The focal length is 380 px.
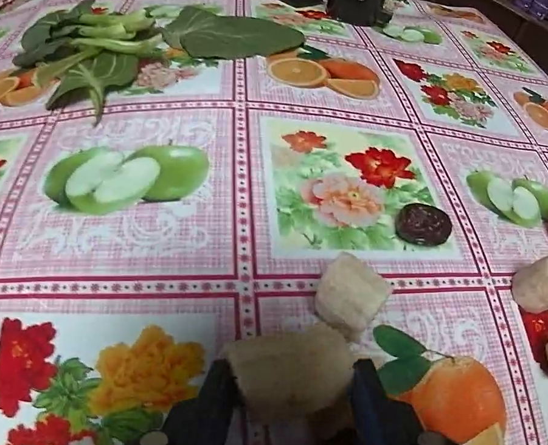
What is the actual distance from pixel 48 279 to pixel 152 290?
48 mm

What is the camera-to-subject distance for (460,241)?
0.591 feet

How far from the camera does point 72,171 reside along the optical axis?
0.176 metres

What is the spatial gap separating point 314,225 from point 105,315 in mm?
99

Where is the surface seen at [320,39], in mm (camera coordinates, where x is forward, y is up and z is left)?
(310, 168, -40)

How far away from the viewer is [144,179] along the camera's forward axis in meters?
0.176

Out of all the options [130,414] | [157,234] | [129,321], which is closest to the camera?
[130,414]

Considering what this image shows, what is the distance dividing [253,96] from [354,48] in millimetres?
140

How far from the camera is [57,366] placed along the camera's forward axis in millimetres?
116

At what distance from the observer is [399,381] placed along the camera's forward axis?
13.0cm

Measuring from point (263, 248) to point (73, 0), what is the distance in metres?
0.408

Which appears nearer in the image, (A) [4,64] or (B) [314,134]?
(B) [314,134]

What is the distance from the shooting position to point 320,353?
107mm

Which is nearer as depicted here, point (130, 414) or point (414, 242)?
point (130, 414)

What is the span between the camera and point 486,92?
0.982 feet

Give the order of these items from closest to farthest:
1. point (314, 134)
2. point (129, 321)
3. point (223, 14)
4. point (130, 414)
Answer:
point (130, 414), point (129, 321), point (314, 134), point (223, 14)

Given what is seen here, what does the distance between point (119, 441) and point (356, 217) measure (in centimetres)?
14.1

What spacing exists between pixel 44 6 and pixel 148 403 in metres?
0.459

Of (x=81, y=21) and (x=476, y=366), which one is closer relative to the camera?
(x=476, y=366)

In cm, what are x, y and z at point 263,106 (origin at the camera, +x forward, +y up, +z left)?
(22.5, 7.3, 0.7)

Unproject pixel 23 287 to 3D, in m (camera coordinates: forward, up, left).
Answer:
(0.134, -0.024, 0.109)

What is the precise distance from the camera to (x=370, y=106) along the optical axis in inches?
9.71

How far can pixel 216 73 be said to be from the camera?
0.806 ft
